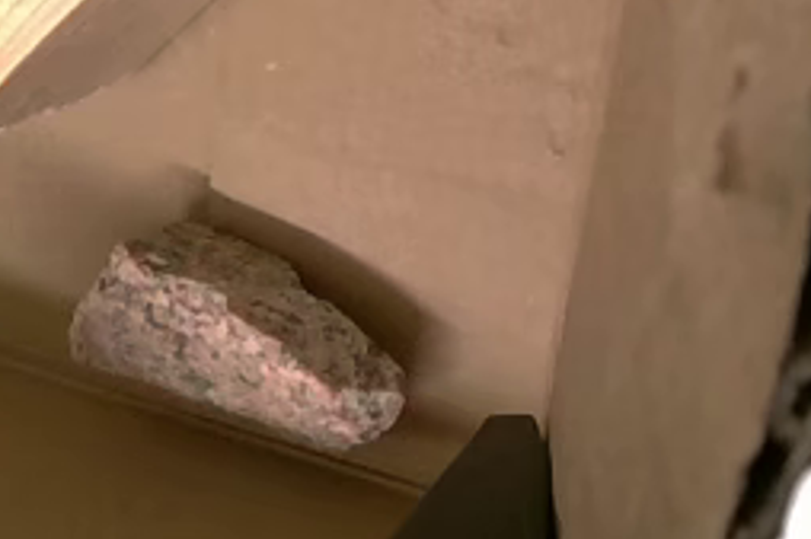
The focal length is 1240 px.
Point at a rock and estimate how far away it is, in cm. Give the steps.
Location: (202, 317)
Opposite edges: (99, 278), (400, 386)
Apparent size = sqrt((400 - 99)^2 + (386 - 278)^2) = 320 px
Real size ≈ 6.2 cm
Distance = focal length * real size / apparent size = 1240 * 6.2 / 320 = 24.0 cm
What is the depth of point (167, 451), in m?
0.27
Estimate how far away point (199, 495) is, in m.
0.26
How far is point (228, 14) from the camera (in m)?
0.24
